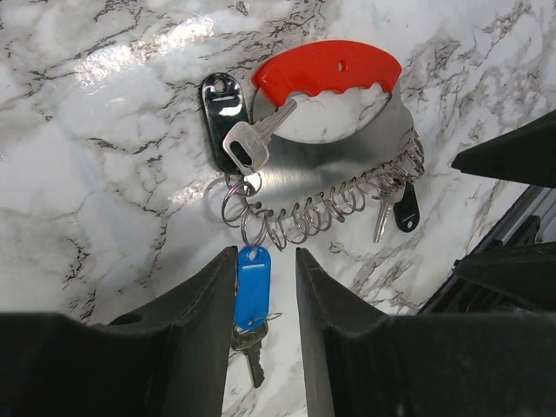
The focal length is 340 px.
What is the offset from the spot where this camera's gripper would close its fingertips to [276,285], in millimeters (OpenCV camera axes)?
(4, 25, 57)

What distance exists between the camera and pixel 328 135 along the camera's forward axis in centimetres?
21.1

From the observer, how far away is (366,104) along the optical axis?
225mm

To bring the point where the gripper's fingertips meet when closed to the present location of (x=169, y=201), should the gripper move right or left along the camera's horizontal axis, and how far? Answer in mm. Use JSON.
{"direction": "left", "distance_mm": 45}

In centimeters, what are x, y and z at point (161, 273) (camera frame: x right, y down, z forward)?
(-5.7, 2.9, 16.2)

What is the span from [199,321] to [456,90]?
298 millimetres

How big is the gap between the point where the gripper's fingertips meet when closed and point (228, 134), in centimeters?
6.1

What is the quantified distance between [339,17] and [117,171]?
152 millimetres

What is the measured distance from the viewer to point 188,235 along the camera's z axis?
0.167m

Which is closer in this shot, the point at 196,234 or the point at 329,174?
the point at 196,234

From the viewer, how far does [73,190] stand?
0.134 meters

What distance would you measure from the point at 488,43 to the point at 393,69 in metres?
0.152

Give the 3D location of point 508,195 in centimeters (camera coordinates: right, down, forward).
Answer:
(26.9, -2.0, 39.7)

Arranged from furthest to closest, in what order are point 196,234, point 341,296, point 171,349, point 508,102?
point 508,102 > point 196,234 > point 341,296 > point 171,349

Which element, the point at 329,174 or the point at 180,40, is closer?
the point at 180,40

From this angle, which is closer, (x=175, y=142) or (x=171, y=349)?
(x=171, y=349)

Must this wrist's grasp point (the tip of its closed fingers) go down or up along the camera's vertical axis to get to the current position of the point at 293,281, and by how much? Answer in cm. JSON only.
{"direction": "down", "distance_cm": 2.5}

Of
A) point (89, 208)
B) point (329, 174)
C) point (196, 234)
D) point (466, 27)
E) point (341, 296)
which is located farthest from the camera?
point (466, 27)

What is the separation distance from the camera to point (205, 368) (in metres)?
0.087

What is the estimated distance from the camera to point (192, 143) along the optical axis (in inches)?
6.29

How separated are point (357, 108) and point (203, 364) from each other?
0.611 ft

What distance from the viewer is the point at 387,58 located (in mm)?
221

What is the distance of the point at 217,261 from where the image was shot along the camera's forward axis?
12.5 centimetres

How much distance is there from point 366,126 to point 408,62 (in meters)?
0.063

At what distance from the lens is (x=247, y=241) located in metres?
0.187

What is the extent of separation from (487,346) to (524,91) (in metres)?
0.446

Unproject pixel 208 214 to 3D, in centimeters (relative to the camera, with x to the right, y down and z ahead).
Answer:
(-3.6, 0.1, 17.1)
